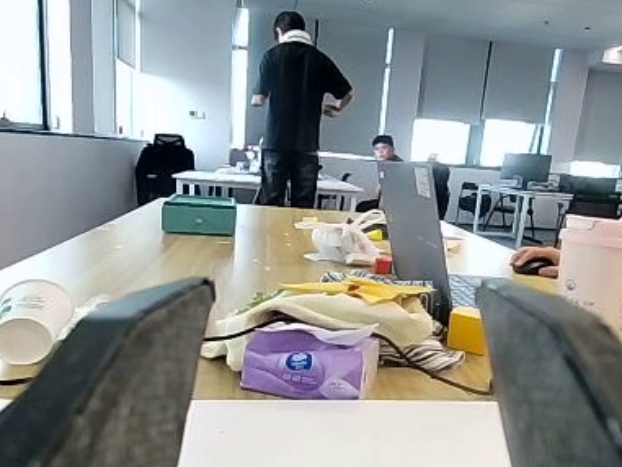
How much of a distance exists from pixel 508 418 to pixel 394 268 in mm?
724

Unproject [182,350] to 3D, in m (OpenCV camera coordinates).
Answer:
(-0.022, 0.020, 0.086)

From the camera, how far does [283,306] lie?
1.632 ft

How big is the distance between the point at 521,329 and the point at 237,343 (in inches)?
17.50

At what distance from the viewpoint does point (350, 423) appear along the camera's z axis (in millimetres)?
378

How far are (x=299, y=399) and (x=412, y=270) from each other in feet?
1.171

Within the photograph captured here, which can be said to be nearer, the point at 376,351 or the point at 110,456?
the point at 110,456

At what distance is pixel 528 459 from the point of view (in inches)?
2.92

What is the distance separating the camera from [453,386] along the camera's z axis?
474mm

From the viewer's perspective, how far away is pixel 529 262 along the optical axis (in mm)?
946

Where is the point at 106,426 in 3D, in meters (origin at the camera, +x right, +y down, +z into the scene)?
(-0.025, 0.024, 0.062)

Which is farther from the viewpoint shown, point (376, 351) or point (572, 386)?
point (376, 351)

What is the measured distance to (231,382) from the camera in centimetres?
47.1

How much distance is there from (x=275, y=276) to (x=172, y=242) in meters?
0.278

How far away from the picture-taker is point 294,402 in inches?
16.01

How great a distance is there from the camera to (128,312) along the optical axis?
0.074m

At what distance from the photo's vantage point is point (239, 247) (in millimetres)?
1010

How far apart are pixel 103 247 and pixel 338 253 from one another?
0.436m

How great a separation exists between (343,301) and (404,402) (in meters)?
0.135

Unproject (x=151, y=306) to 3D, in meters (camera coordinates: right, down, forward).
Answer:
(-0.025, 0.011, 0.077)
